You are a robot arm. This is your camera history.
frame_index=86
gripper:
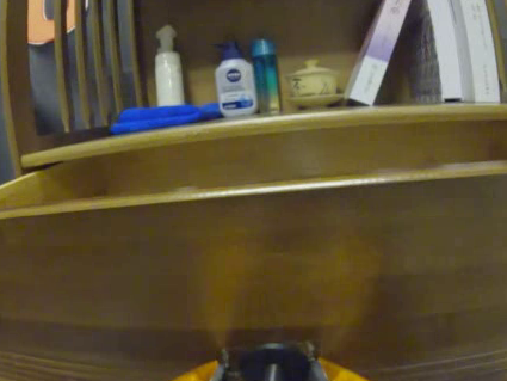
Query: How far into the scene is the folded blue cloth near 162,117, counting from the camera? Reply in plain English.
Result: The camera sees the folded blue cloth near 162,117 at a depth of 51 cm.
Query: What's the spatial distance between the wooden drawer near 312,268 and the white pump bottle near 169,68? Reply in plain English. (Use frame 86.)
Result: The straight-line distance between the wooden drawer near 312,268 and the white pump bottle near 169,68 is 55 cm.
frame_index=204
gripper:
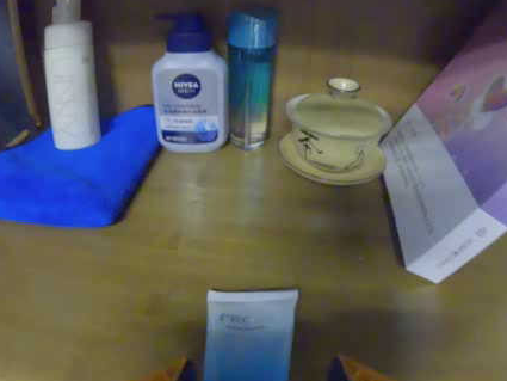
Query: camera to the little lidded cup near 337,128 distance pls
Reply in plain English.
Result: From the lens, the little lidded cup near 337,128 is about 26 cm away.
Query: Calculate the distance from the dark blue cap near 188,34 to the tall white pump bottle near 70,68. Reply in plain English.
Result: A straight line from the dark blue cap near 188,34 to the tall white pump bottle near 70,68 would be 11 cm long.
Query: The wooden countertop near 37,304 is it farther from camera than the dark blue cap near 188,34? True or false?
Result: false
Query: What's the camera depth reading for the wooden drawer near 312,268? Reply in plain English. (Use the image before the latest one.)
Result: By my estimate, the wooden drawer near 312,268 is 13 cm from the camera.
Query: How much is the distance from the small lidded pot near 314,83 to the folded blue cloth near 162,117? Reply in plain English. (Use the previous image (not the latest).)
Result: As the crow flies, the small lidded pot near 314,83 to the folded blue cloth near 162,117 is 22 cm.
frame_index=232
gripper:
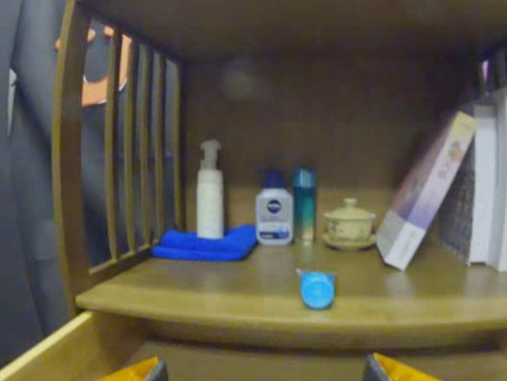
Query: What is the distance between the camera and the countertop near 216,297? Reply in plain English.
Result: The countertop near 216,297 has a depth from the camera of 38 cm.
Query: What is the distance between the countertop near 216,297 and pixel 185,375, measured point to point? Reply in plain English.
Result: The segment joining the countertop near 216,297 and pixel 185,375 has a length of 12 cm.
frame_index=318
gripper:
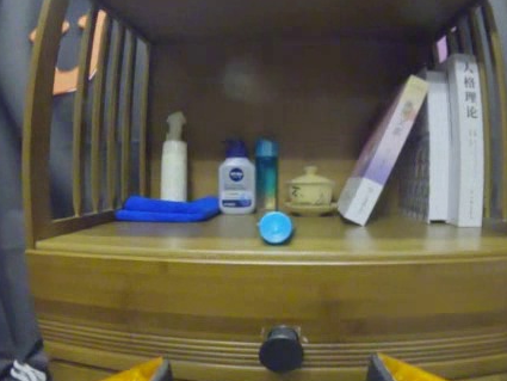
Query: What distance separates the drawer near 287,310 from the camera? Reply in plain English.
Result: The drawer near 287,310 is at a depth of 31 cm.
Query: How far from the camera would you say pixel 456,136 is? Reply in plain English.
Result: Looking through the camera, pixel 456,136 is about 45 cm away.
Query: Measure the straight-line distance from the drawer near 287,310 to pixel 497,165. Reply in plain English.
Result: Going straight from the drawer near 287,310 to pixel 497,165 covers 35 cm.
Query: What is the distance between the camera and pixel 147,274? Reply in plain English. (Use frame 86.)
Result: Pixel 147,274 has a depth from the camera of 14 cm.
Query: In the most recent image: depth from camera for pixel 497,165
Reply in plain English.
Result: From the lens, pixel 497,165 is about 43 cm away.
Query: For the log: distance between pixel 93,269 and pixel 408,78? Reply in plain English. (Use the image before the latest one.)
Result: The distance separating pixel 93,269 and pixel 408,78 is roughly 59 cm.
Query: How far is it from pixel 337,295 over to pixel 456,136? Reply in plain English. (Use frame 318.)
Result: The 3D distance between pixel 337,295 and pixel 456,136 comes to 31 cm.
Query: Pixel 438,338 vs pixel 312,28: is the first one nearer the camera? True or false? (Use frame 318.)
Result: true
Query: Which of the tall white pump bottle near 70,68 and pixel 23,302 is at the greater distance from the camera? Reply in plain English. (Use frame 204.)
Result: Of the tall white pump bottle near 70,68 and pixel 23,302, the camera is farther from the tall white pump bottle near 70,68.
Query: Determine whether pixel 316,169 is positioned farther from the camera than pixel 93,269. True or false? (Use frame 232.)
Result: true
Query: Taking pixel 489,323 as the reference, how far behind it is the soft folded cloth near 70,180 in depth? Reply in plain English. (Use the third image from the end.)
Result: Along the optical axis, the soft folded cloth near 70,180 is offset behind pixel 489,323 by 8 cm.
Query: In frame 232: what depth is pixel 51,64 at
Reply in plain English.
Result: The depth of pixel 51,64 is 103 cm.
